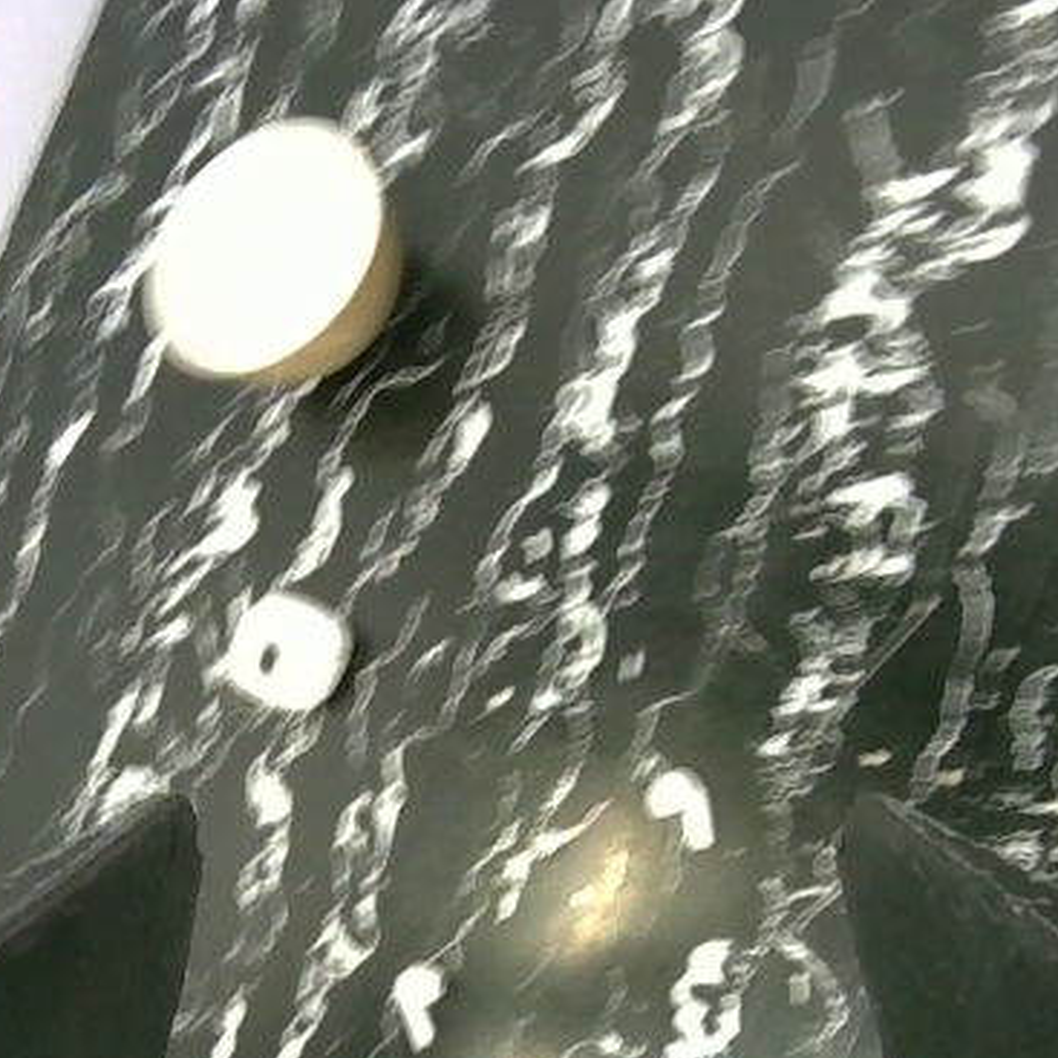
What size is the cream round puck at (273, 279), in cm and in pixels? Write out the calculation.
True size ≈ 11.5 cm
Edges: (236, 142), (301, 378)
Apparent size = √((301 - 236)² + (378 - 142)²) = 245 px
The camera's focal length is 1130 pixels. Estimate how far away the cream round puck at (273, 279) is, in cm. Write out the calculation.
Distance from the camera = focal length · true size / apparent size = 1130 · 11.5 / 245 = 53.0 cm
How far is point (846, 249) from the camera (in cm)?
45.9
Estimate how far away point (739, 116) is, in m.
0.487
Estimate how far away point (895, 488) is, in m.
0.435
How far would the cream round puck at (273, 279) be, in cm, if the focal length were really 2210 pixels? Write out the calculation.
Distance from the camera = focal length · true size / apparent size = 2210 · 11.5 / 245 = 103.7 cm
